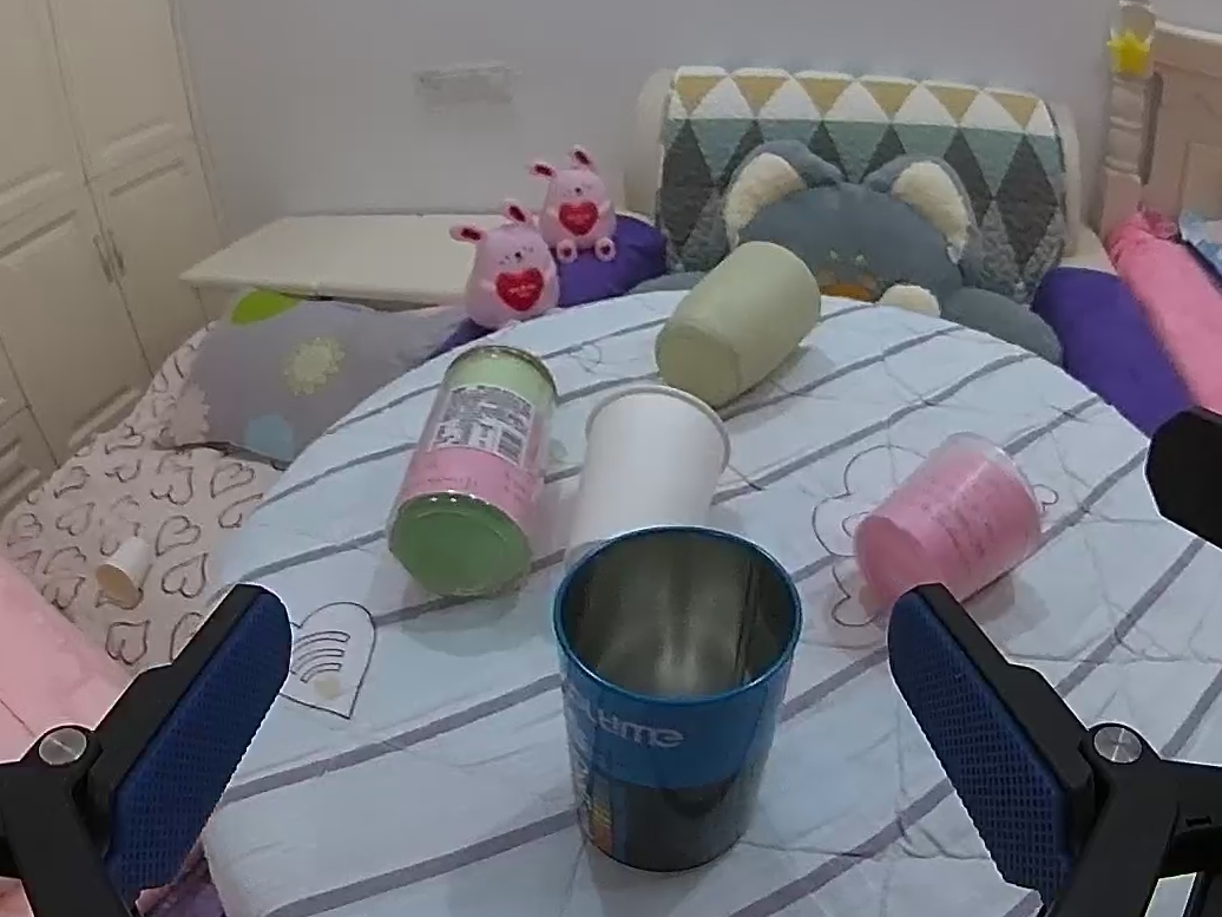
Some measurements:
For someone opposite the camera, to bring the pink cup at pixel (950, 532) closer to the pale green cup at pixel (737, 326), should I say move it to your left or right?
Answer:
right
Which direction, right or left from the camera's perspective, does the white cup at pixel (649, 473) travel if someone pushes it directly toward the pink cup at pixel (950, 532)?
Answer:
right
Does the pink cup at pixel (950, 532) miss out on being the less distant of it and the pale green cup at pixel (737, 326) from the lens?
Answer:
no
